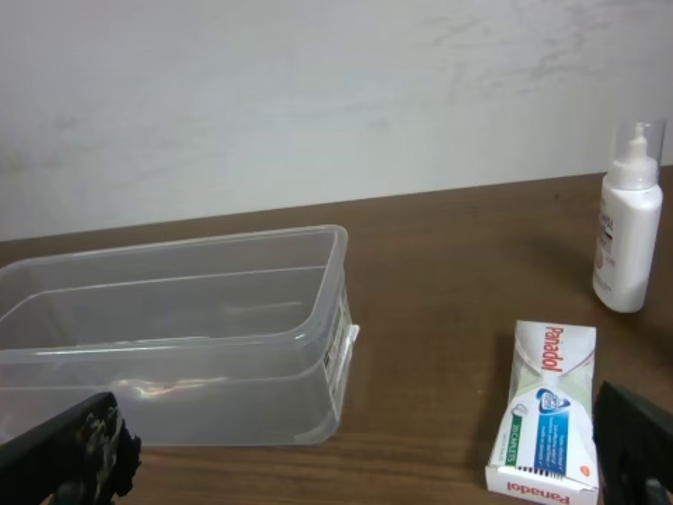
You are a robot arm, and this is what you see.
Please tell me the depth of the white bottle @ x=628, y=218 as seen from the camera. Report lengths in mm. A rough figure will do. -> 305 mm
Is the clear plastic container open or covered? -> It's open at the top, with no lid on.
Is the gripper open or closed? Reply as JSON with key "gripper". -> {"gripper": "open"}
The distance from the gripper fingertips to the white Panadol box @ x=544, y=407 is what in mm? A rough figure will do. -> 195 mm
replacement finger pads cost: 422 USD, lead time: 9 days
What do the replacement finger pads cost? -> The replacement finger pads cost 422 USD.
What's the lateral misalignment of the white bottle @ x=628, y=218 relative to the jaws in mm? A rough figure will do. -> 194 mm to the right
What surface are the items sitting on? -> They're on a dark brown wood-look tabletop.
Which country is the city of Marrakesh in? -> Morocco
